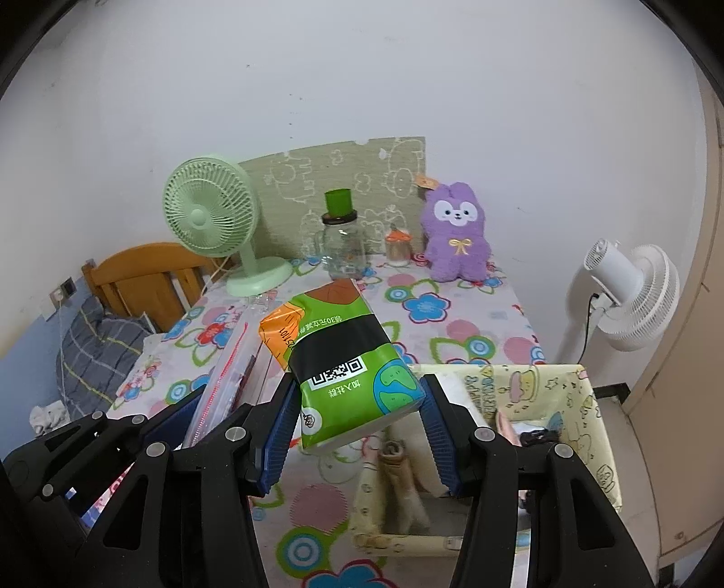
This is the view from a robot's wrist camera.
Looking at this photo, is the spot at pixel column 519, row 281 farther from the camera than the spot at pixel column 243, row 217? Write 1 for yes and 0 for no.
Answer: 1
What depth would a depth sensor at the camera report for the spot at pixel column 264, row 452 (cm)? Use a full sentence.
Answer: The camera sees the spot at pixel column 264, row 452 at a depth of 7.1 centimeters.
How far back from the lens is the spot at pixel column 394, row 228 (cm)? Use a full sentence.
Answer: From the lens, the spot at pixel column 394, row 228 is about 64.6 centimeters away.
Estimate the camera's range to the spot at pixel column 147, row 176. (in cm) Use a full sentence.
Answer: The spot at pixel column 147, row 176 sits 61.3 centimeters from the camera.
what depth is the spot at pixel column 526, row 428 at
(in cm) Use a full sentence.
Answer: The picture puts the spot at pixel column 526, row 428 at a depth of 24.6 centimeters.
